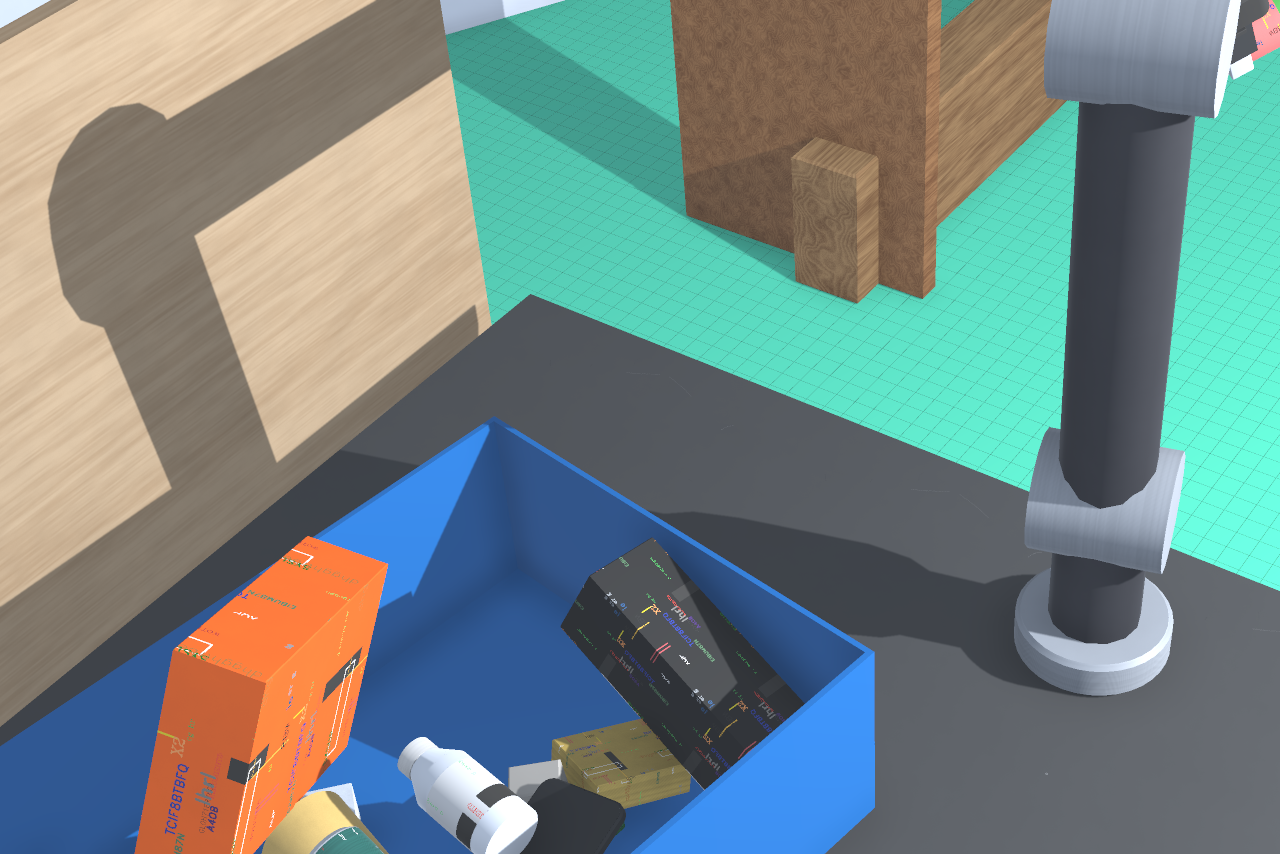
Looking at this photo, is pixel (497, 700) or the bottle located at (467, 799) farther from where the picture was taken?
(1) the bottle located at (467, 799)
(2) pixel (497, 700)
(2) pixel (497, 700)
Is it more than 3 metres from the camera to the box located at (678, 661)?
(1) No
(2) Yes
(1) No
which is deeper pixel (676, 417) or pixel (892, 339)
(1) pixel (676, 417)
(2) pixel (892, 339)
(2) pixel (892, 339)
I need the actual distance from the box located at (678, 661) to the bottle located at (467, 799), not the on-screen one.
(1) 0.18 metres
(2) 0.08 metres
(1) 0.18 metres
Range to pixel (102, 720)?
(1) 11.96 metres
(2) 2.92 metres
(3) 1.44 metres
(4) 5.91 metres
(3) 1.44 metres
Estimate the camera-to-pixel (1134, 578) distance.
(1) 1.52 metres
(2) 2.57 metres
(1) 1.52 metres
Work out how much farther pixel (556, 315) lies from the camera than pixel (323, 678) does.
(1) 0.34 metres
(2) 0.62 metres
(2) 0.62 metres
